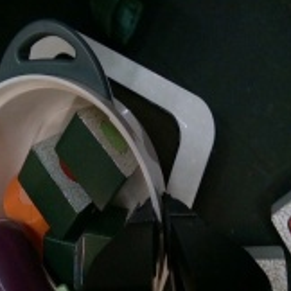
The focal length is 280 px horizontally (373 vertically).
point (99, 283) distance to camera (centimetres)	7.6
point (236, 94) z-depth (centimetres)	21.6
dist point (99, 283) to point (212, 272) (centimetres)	3.2
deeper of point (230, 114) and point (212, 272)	point (230, 114)
